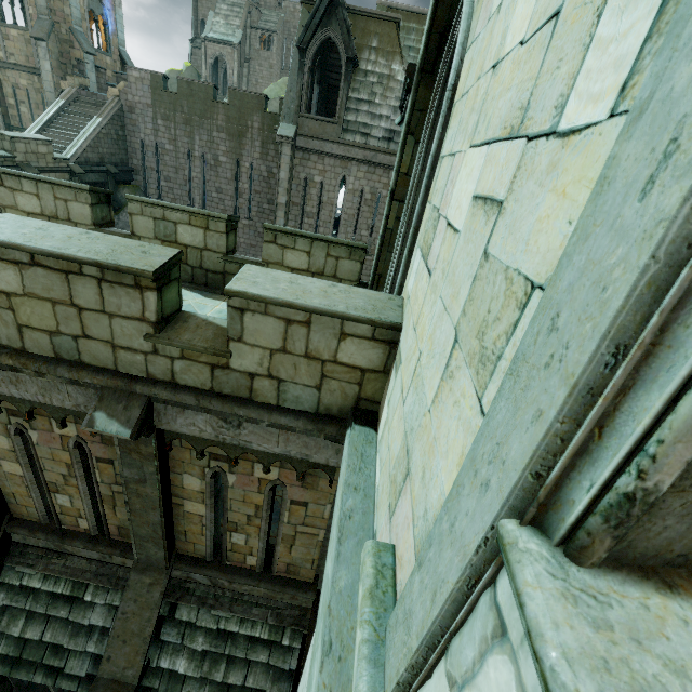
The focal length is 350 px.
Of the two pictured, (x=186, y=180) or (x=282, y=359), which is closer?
(x=282, y=359)

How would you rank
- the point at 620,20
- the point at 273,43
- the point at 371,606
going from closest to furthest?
the point at 620,20 < the point at 371,606 < the point at 273,43

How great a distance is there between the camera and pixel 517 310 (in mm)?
1144

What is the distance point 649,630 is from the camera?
0.65 metres

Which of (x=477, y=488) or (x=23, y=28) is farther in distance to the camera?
(x=23, y=28)

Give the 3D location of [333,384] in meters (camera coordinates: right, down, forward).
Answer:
(-0.15, 0.46, 4.17)

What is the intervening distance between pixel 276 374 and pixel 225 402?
0.76m

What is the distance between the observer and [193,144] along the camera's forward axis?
2259 centimetres

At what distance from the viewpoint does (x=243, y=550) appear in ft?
20.7

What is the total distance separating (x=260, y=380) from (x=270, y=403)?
1.20 feet

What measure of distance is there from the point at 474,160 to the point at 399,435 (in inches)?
76.5

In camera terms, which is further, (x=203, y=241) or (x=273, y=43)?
(x=273, y=43)

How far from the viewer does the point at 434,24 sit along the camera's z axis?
4992 mm

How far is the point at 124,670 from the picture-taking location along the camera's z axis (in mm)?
5973

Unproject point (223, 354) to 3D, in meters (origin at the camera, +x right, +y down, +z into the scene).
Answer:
(-1.45, 0.10, 4.08)

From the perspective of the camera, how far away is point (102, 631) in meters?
6.62

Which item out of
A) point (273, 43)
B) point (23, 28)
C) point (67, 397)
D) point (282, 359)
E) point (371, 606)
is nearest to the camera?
point (371, 606)

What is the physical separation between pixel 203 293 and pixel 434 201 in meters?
5.43

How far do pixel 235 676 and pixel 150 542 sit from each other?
3.16 m

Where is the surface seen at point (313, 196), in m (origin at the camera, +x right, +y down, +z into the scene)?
(-1.91, -8.68, 20.06)

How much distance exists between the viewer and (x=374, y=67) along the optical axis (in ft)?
59.8

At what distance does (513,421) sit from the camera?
0.90 metres

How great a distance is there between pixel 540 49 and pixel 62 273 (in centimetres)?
469
